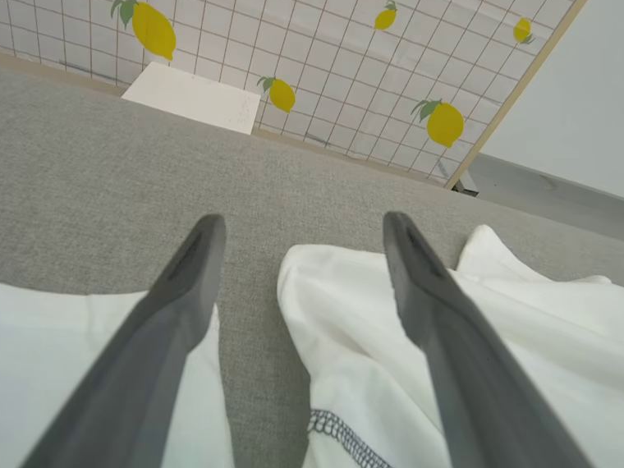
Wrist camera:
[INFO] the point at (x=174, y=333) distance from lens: 7cm
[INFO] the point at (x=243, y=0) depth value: 64cm
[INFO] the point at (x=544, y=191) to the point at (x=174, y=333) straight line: 133cm
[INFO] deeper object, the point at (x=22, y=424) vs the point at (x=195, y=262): The point at (x=22, y=424)
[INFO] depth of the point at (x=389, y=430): 15cm
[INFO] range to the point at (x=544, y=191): 119cm
